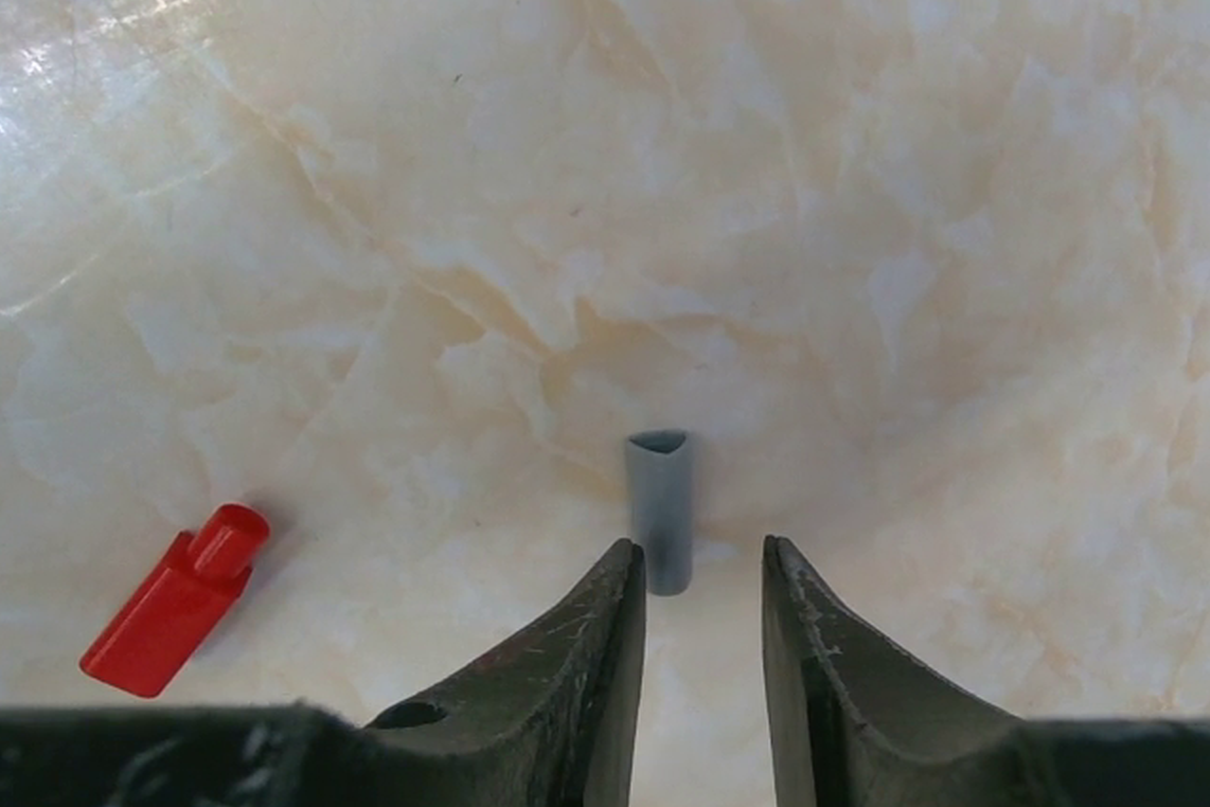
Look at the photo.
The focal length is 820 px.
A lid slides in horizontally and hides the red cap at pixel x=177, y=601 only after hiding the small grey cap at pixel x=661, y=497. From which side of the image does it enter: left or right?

right

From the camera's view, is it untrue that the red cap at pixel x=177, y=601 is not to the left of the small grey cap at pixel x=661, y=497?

yes

